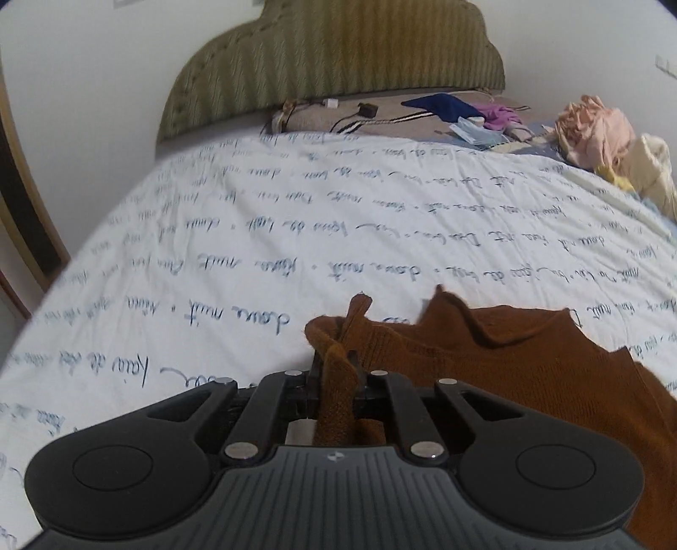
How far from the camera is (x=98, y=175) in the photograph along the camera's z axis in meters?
0.750

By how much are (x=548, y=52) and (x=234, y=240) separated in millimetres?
2260

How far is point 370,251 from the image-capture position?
0.340m

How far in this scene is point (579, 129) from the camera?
0.740m

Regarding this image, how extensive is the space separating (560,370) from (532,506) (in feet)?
0.873

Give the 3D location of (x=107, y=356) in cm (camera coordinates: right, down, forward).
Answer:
(-19.9, 6.5, 22.1)

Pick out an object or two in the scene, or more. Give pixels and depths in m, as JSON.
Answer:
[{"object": "small rust-brown knit garment", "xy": [529, 364], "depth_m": 0.239}, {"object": "olive padded headboard", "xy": [339, 64], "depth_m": 0.982}, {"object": "white bedsheet", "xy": [296, 237], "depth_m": 0.347}]

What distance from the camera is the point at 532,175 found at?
1.613 ft

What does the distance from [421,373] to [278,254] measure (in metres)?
0.186

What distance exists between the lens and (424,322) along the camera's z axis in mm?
263

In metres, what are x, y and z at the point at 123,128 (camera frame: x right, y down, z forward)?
(-0.635, -0.462, 0.724)

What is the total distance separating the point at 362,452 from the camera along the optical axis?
0.189ft

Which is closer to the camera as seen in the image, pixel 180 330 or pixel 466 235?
pixel 180 330

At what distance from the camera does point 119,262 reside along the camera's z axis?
1.072ft

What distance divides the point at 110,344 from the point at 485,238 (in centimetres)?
43.1

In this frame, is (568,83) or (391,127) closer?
(391,127)

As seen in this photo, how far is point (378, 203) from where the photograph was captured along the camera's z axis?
1.363ft
